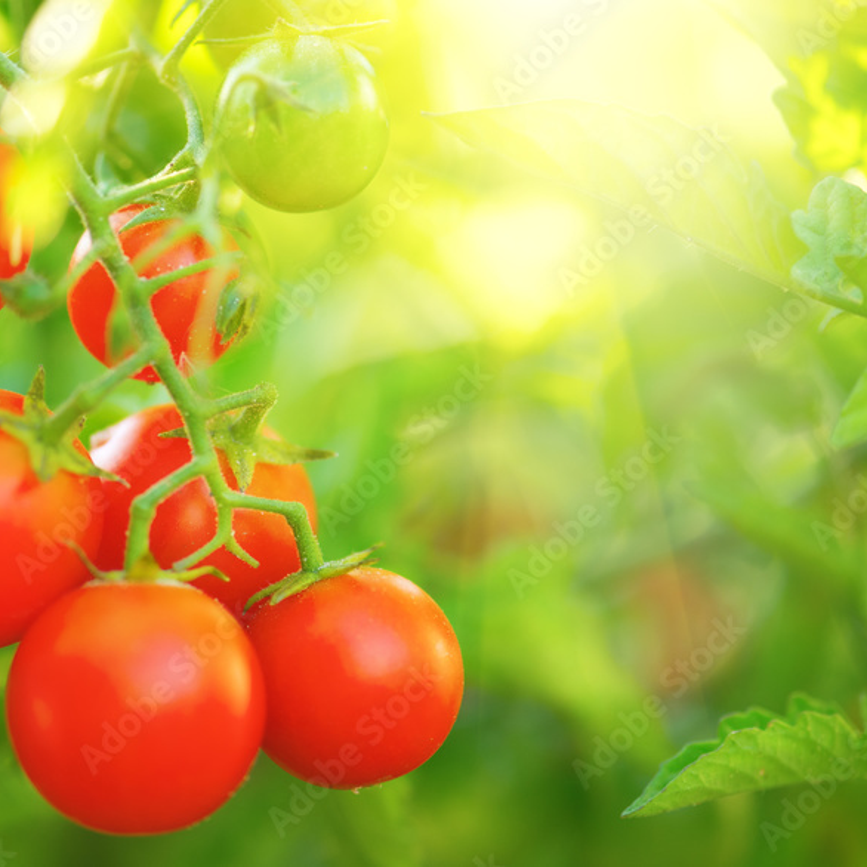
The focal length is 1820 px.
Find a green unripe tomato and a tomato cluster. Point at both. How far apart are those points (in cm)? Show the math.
Green unripe tomato: pixel (302, 123), depth ≈ 21.4 cm
Tomato cluster: pixel (70, 511), depth ≈ 22.0 cm
Difference across the image ≈ 5.4 cm
Depth difference = 22.0 − 21.4 = 0.6 cm
Total distance = √(difference across the image² + depth difference²) = √(5.4² + 0.6²) = 5.4 cm
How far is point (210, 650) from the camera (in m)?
0.212
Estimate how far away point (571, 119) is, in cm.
22.9
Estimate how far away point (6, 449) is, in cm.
21.7
